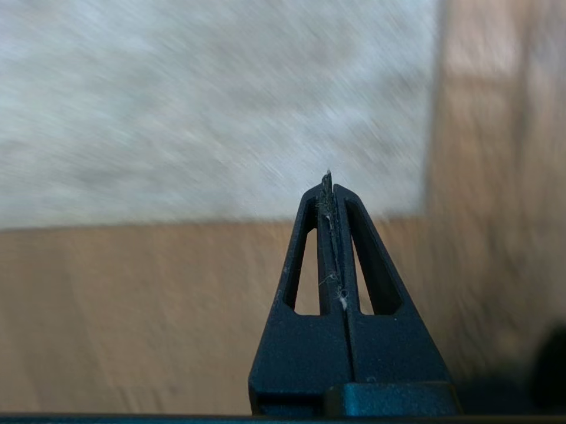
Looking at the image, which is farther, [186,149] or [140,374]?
[140,374]

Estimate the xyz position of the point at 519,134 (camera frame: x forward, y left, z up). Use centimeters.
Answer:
(42.9, -27.3, 8.9)

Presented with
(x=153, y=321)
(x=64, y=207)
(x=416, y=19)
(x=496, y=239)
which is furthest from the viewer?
(x=153, y=321)

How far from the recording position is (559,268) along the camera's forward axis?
1.562 ft

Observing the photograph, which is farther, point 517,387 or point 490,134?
point 517,387

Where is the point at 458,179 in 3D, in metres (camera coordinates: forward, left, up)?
(0.454, -0.213, 0.038)

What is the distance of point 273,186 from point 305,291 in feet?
0.488

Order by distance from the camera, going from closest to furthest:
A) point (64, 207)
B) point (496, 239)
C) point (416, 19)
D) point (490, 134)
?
point (416, 19) < point (490, 134) < point (496, 239) < point (64, 207)

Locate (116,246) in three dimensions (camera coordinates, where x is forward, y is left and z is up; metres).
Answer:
(0.534, 0.231, -0.049)

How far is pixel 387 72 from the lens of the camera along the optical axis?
41.3 cm

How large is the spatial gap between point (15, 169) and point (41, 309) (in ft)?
0.732

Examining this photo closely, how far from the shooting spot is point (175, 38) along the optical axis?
0.430m

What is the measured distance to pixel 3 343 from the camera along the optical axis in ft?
2.057

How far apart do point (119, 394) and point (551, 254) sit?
0.681 metres

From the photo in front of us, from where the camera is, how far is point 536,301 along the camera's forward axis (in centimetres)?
49.4

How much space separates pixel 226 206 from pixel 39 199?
25.8 centimetres

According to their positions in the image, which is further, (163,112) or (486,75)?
(163,112)

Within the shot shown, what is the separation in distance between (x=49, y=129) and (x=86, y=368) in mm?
383

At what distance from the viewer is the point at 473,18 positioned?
1.299 ft

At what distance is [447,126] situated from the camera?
0.436m

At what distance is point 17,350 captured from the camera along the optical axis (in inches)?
24.72

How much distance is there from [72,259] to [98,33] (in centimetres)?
30.9

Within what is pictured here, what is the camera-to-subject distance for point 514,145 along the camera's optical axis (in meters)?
0.434
